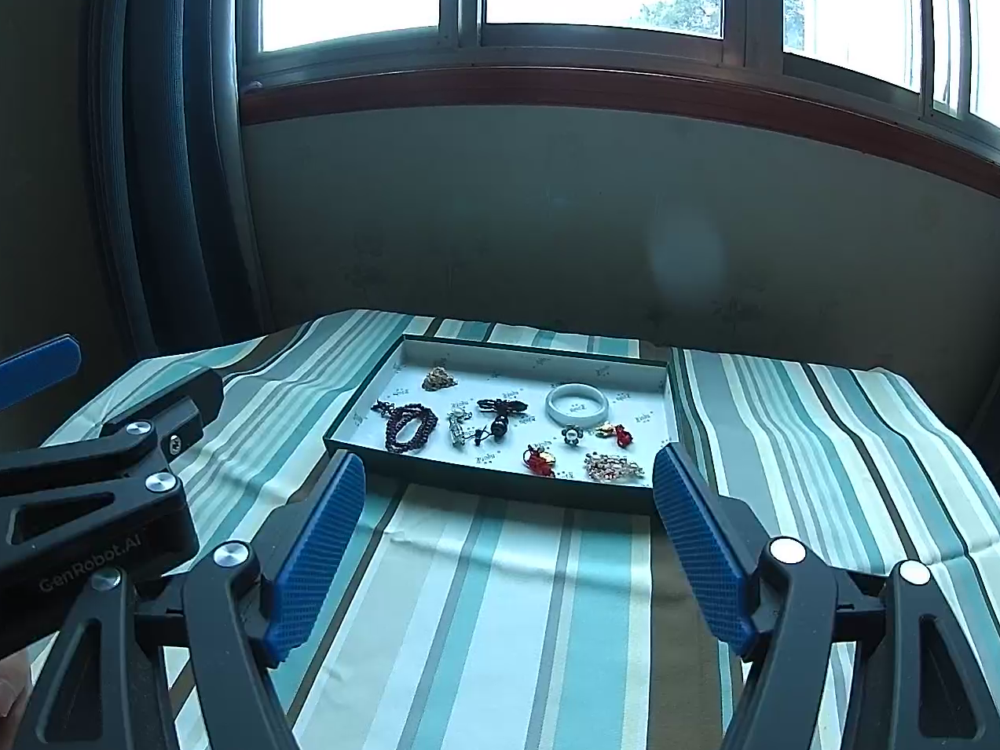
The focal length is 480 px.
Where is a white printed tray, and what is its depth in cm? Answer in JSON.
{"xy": [488, 371], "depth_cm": 59.6}
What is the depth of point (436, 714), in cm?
23.4
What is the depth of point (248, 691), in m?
0.046
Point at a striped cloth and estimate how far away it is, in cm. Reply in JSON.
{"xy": [501, 662], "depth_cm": 27.3}
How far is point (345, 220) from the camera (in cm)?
96.3
